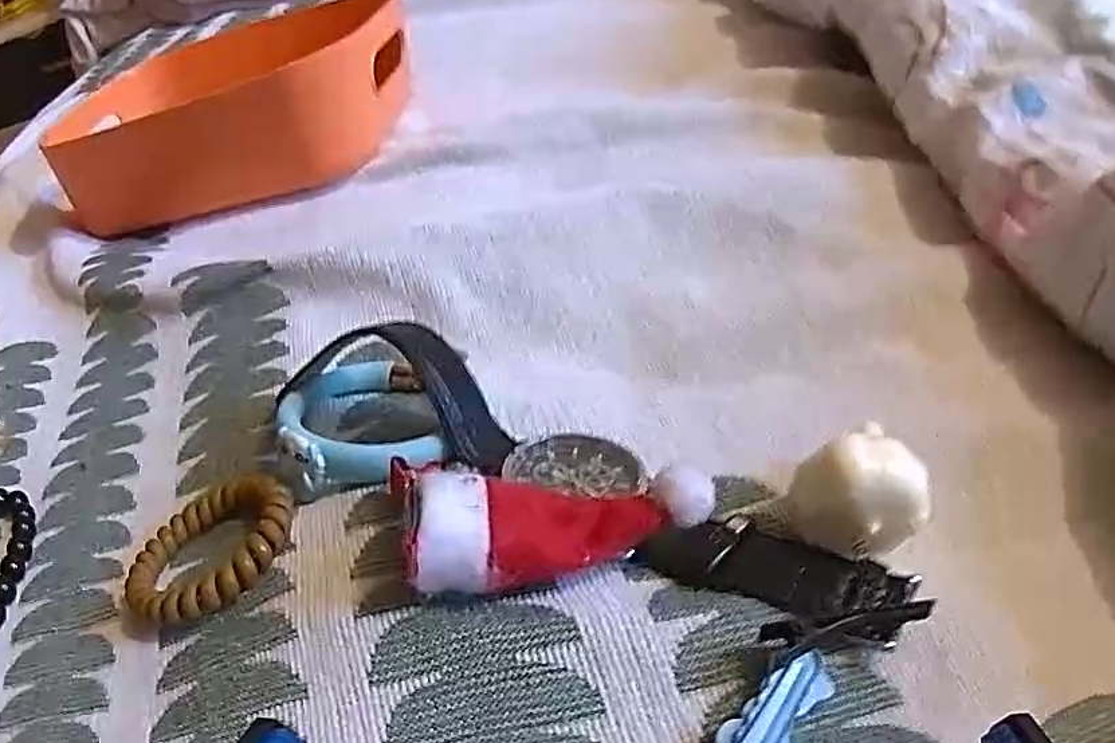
The garlic bulb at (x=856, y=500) stays put; if you carried the orange basket at (x=267, y=107) there, would you move it right or left across the image?
Answer: Right.
Is the garlic bulb wider than 70 millimetres across? True or false?
Answer: False.
Image-space vertical direction of the orange basket at (x=267, y=107) relative to the garlic bulb: up or down?
Answer: Up.
In camera depth, does carrying the orange basket at (x=267, y=107) to the garlic bulb take it farther from the lens or closer to the lens?
Answer: Closer.
